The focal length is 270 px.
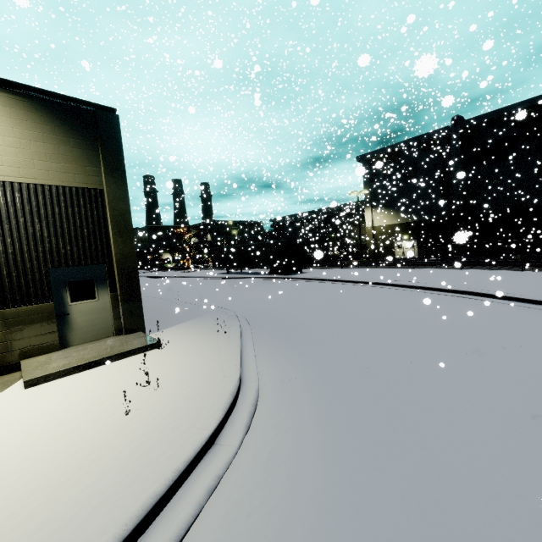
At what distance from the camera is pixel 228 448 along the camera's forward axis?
159 inches

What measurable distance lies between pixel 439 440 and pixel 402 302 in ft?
31.1

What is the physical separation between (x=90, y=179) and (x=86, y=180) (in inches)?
4.1

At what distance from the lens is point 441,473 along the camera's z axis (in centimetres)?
339

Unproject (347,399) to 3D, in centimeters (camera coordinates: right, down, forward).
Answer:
(146, 245, 518)

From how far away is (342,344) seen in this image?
8039 millimetres

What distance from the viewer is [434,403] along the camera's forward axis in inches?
189

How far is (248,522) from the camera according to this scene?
299 cm

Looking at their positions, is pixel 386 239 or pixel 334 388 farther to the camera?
pixel 386 239

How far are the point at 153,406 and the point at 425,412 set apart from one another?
15.8 feet

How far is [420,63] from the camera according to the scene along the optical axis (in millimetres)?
2320

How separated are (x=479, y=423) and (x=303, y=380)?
10.2 ft

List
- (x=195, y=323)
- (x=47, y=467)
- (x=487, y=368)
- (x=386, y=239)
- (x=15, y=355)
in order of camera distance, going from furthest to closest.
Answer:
(x=386, y=239) > (x=195, y=323) > (x=15, y=355) > (x=487, y=368) > (x=47, y=467)

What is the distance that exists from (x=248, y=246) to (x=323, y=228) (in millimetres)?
22443

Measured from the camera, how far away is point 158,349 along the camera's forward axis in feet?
26.4

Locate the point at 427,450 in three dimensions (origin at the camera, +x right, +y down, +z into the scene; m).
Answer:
(2.17, 2.49, 3.77)

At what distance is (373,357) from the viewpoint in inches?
272

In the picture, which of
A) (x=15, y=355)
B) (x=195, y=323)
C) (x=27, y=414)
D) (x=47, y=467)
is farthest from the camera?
(x=195, y=323)

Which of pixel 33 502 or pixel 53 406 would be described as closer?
pixel 33 502

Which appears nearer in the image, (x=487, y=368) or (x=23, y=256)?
(x=487, y=368)

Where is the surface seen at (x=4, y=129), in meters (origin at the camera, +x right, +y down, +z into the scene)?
(-7.31, -3.87, 7.44)

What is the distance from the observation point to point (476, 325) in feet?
28.4

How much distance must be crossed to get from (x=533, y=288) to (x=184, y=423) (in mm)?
15272
